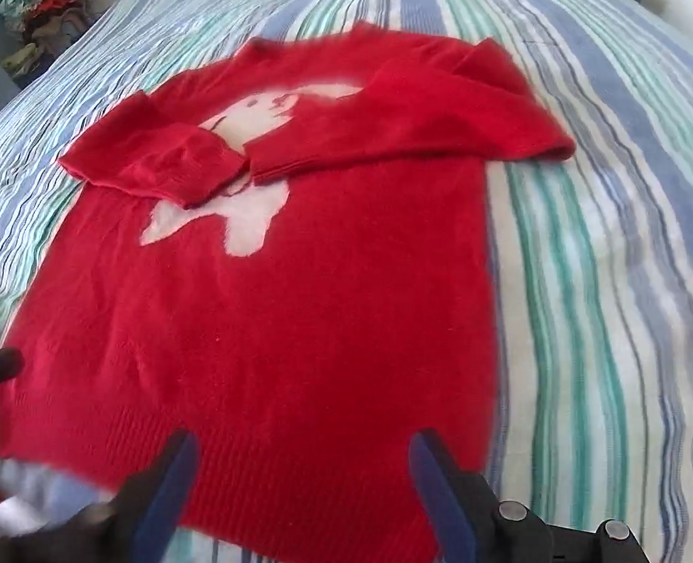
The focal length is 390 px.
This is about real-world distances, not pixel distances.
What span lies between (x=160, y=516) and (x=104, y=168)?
13.70 inches

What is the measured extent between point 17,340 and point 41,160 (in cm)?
36.2

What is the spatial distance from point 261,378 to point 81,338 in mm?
134

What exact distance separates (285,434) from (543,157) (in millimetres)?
234

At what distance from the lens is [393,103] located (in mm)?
266

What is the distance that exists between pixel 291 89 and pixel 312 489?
31.8 centimetres

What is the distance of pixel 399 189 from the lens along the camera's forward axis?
223 mm

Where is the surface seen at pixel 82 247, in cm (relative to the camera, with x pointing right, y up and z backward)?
(-20.7, 3.3, -25.6)

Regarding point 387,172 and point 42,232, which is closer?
point 387,172

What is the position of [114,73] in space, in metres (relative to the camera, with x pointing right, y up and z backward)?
(-0.394, 0.391, -0.531)

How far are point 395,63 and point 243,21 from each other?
0.386m

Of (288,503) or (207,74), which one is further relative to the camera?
(207,74)

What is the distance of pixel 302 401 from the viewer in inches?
6.46

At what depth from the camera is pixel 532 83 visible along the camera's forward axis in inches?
11.34

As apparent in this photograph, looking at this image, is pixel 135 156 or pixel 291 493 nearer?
pixel 291 493

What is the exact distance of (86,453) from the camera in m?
0.163

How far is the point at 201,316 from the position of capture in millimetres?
197

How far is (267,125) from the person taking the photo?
29.2 centimetres

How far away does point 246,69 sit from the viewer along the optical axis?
0.369 metres

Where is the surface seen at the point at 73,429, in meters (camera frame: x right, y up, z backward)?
(-0.157, -0.082, -0.171)

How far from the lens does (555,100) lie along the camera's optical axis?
0.272m

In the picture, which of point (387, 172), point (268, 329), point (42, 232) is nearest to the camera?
point (268, 329)

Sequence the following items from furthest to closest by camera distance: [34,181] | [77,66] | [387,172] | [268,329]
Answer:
[77,66]
[34,181]
[387,172]
[268,329]
